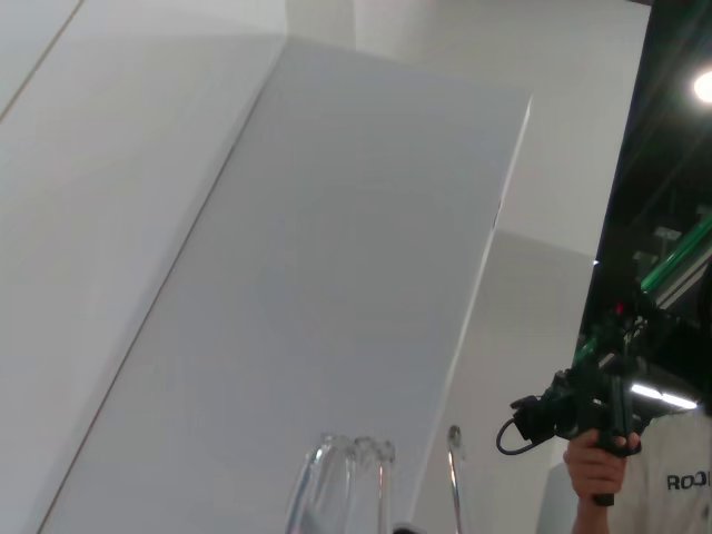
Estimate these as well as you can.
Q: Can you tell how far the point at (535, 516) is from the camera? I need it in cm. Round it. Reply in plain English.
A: 178 cm.
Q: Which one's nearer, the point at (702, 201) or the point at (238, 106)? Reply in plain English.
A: Going with the point at (238, 106).
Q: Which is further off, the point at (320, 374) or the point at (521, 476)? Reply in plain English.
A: The point at (521, 476) is farther.
